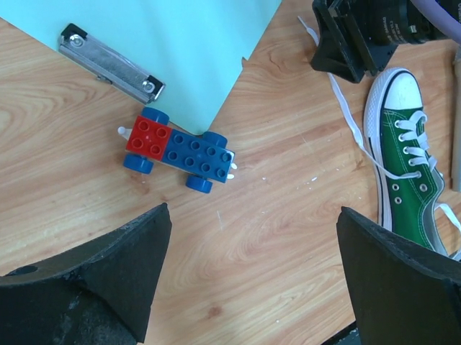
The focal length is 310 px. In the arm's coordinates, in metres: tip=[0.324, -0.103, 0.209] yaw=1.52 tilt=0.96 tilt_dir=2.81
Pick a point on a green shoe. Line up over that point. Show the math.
Green shoe: at (408, 176)
Spot straight below the gripper: (185, 194)
Offset right in the image ~ 0.271 m
Offset up in the image ~ 0.024 m
Image right, in the arm's axes = (cos(yaw), sin(yaw)) = (cos(1.52), sin(1.52)) = (0.051, 0.999)
Image up, in the arm's axes = (-sin(yaw), cos(yaw)) = (-0.999, 0.051)
Move = offset right * image right + offset up * image up = 0.271 * (0.051, 0.999) + 0.024 * (-0.999, 0.051) = (-0.010, 0.272) m
New position = tip + move = (0.324, -0.103) + (-0.010, 0.272) = (0.314, 0.169) m
Distance to move = sqrt((-0.010)**2 + 0.272**2) = 0.272 m
Lined up before moving (within 0.02 m)? 0.272 >= 0.02, so no
